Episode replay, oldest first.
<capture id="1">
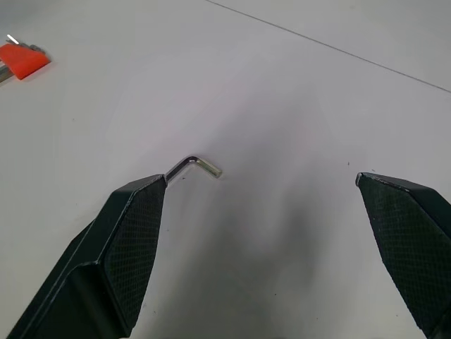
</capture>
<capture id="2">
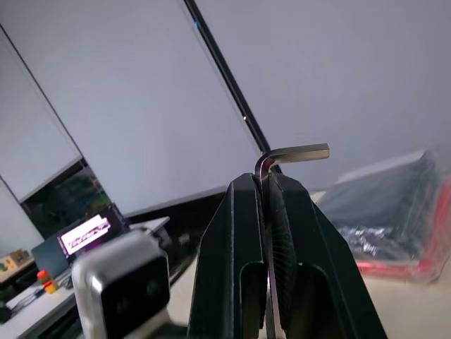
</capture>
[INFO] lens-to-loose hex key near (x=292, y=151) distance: 100 millimetres
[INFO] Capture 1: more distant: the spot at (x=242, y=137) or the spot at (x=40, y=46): the spot at (x=40, y=46)
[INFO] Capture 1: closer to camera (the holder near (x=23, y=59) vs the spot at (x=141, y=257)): the spot at (x=141, y=257)
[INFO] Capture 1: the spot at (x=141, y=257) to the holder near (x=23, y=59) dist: 231 millimetres
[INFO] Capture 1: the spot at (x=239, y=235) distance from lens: 159 millimetres
